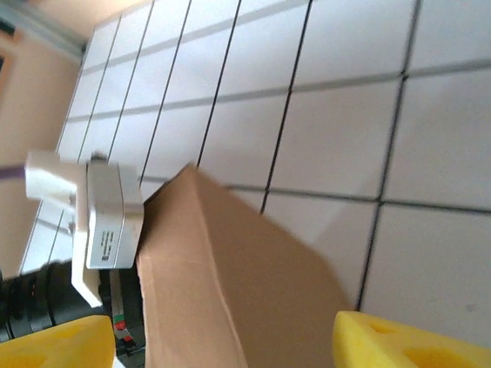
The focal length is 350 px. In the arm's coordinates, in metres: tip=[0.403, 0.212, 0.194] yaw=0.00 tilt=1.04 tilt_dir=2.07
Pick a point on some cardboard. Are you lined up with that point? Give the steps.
Cardboard: at (242, 301)
Where the gripper would land, going straight down: (398, 338)
Offset right in the image ≈ -0.025 m
Offset up in the image ≈ 0.014 m
Image right, in the arm's axes = (cos(yaw), sin(yaw)) = (cos(0.00), sin(0.00)) = (1.000, 0.000)
Image up, in the arm's axes = (-sin(yaw), cos(yaw)) = (0.000, 1.000)
Move = offset right · image right + offset up · image up = -0.025 · (1.000, 0.000) + 0.014 · (0.000, 1.000) = (-0.025, 0.014) m
Goal = tip + move = (0.403, 0.212) + (-0.025, 0.014) = (0.378, 0.226) m
Length of the move = √((-0.025)² + 0.014²) = 0.029 m
Lined up (within 0.02 m)? 0.029 ≥ 0.02, so no
